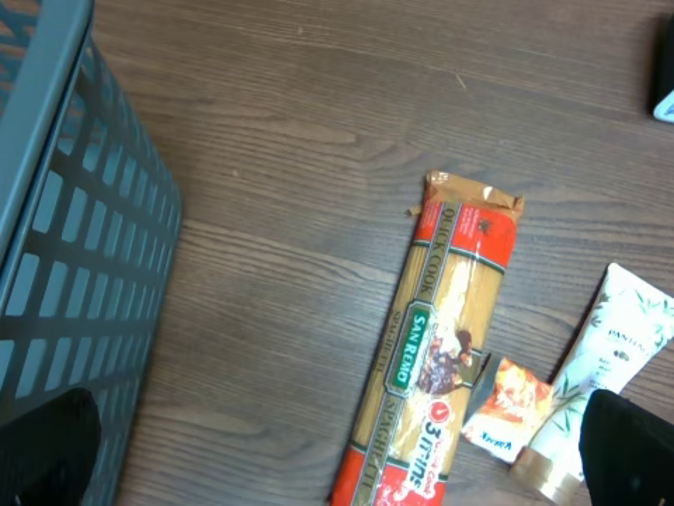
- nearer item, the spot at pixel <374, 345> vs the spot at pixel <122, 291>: the spot at pixel <122, 291>
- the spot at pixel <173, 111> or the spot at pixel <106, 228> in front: the spot at pixel <106, 228>
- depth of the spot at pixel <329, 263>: 0.422 meters
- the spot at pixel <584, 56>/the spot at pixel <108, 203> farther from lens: the spot at pixel <584, 56>
